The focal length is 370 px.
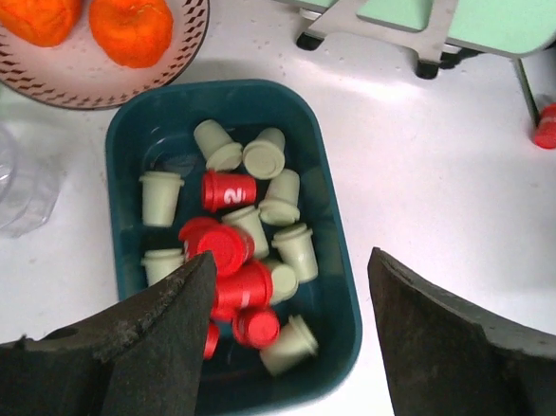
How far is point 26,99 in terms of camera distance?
328mm

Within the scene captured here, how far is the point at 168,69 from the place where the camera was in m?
0.336

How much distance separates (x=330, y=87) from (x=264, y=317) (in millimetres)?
240

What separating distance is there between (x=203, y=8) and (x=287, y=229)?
8.65 inches

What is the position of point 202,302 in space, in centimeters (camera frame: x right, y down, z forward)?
(-2.5, 3.2, 12.4)

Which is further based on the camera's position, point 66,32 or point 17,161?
point 66,32

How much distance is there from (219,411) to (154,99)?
0.232 metres

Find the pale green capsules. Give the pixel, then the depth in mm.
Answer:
[160,196], 300 mm

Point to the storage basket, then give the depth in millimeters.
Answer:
(338, 261), 285 millimeters

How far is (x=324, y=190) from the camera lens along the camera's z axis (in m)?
0.294

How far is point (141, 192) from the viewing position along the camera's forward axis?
321 millimetres

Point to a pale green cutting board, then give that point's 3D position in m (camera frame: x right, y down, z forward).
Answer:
(463,6), at (0.167, -0.182, 0.334)

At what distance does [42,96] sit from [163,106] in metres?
0.103

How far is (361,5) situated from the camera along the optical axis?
13.05 inches

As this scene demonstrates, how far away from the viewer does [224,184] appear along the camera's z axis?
309 millimetres

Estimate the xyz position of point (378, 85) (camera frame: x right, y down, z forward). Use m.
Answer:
(0.106, -0.129, 0.393)

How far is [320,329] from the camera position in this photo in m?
0.318

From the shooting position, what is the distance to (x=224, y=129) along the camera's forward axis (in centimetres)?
34.5

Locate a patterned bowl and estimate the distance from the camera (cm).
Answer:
(89, 83), 33.3 cm

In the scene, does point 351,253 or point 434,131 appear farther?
point 434,131

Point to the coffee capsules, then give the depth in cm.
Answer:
(226, 190), 30.9 cm

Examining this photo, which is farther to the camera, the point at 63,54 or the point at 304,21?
the point at 304,21
